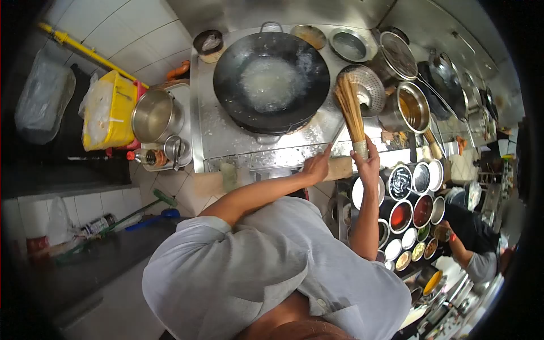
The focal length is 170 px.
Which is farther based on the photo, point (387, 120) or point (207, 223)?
point (387, 120)

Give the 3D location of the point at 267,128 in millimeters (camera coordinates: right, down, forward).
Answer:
(9, -117, 605)

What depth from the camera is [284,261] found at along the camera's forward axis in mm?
218

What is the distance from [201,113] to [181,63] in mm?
719

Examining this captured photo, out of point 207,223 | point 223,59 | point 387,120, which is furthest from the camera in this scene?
point 387,120

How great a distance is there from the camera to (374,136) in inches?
28.07

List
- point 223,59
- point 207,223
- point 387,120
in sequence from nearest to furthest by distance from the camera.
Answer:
point 207,223 < point 223,59 < point 387,120

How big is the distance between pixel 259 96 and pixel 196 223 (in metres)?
0.544

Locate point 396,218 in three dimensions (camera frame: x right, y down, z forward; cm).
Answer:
(58.6, 25.2, 57.6)

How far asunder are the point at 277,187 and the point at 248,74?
49.7cm

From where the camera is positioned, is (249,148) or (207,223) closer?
(207,223)

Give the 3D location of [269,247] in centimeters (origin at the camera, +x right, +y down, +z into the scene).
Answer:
(0.8, 13.4, 24.6)

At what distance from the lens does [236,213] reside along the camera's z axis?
0.399 meters

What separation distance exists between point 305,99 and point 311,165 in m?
0.253

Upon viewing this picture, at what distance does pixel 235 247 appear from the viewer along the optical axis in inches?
9.11

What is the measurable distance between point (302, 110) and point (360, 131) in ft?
0.786

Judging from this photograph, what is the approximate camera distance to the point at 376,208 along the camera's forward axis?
39.6 cm

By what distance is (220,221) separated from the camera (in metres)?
0.311

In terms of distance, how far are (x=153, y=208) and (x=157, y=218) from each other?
11.6 cm

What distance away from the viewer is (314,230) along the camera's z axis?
32.5 centimetres

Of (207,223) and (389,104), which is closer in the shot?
(207,223)

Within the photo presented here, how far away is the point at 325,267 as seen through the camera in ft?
0.709

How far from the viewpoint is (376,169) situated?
41.1cm
